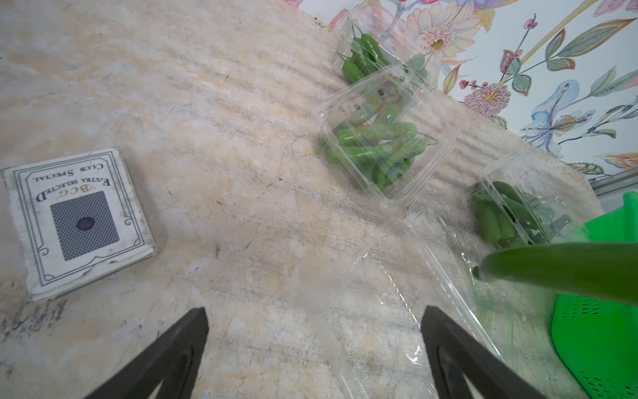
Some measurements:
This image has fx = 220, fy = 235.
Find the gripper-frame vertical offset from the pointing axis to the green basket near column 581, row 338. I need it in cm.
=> 18.2 down
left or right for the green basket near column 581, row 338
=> right
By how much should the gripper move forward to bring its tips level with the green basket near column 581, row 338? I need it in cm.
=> 10.7
